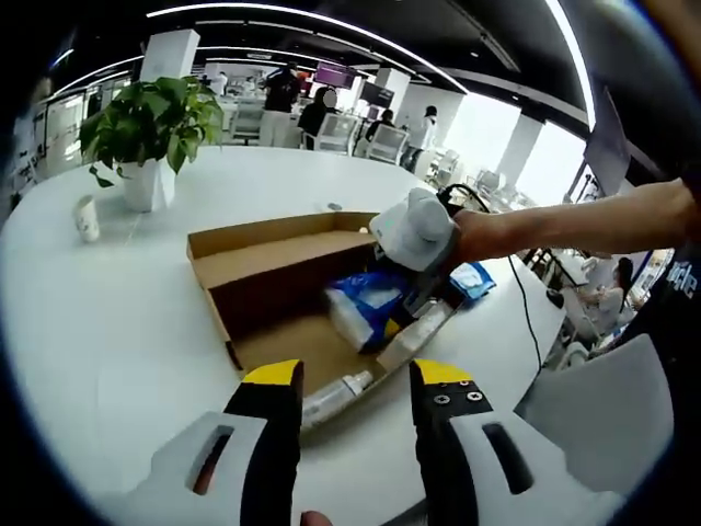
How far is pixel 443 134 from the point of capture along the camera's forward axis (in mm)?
5054

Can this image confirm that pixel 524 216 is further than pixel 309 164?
No

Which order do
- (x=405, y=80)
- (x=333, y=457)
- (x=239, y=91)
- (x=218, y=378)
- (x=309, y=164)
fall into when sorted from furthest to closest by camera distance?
(x=405, y=80), (x=239, y=91), (x=309, y=164), (x=218, y=378), (x=333, y=457)

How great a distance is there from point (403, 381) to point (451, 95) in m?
6.691

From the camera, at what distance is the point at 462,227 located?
229 millimetres

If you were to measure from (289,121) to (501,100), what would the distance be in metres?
4.731

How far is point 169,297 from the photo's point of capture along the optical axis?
0.803 ft

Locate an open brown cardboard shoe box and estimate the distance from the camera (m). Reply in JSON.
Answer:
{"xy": [274, 263], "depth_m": 0.259}

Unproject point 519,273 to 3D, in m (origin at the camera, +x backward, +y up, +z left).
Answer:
(-0.671, -0.041, -0.563)

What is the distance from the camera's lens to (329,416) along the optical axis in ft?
0.610

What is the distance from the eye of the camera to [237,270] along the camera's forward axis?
0.238 meters

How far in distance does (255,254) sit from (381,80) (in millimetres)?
7179

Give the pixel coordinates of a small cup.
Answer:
(85, 218)

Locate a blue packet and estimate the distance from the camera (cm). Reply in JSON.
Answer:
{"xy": [473, 279], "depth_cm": 45.9}

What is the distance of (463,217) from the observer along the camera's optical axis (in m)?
0.232

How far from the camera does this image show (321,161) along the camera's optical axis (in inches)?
36.07

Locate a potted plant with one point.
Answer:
(148, 121)

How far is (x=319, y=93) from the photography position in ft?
7.526

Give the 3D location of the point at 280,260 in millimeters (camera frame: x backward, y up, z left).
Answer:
(-270, 2, 94)

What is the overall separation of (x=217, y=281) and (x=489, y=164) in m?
5.547

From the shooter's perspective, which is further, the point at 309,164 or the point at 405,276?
the point at 309,164
